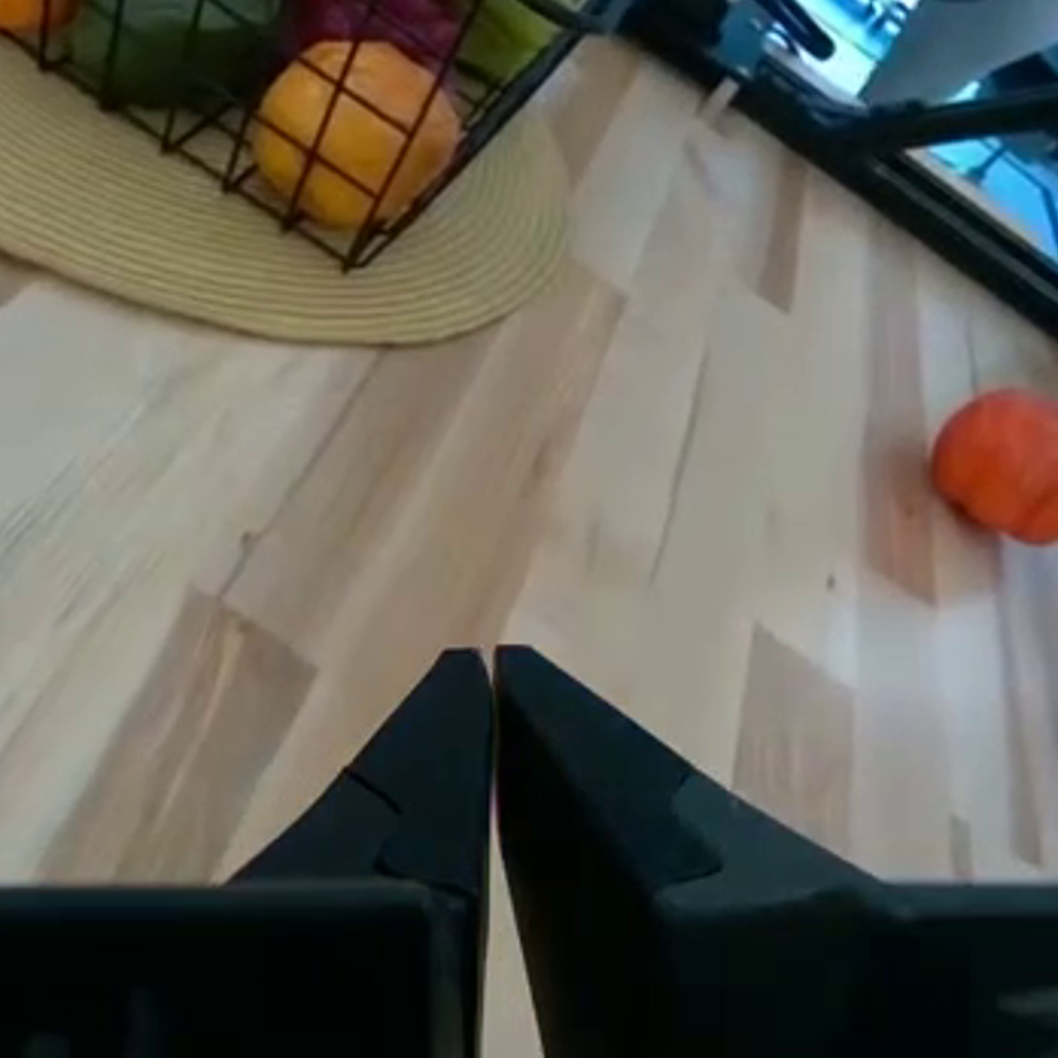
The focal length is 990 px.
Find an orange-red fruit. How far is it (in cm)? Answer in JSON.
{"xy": [1032, 475], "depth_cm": 43.9}
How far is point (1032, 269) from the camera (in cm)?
67.2
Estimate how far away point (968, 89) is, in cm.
62.9
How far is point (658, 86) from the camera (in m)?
0.614
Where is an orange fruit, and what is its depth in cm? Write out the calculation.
Pixel: (375, 101)
Edges: (286, 198), (417, 67)
Size in pixels = sqrt((417 - 286)^2 + (198 - 67)^2) = 185 px
True size ≈ 6.8 cm
Depth = focal length * true size / size in pixels = 990 * 6.8 / 185 = 36.4 cm
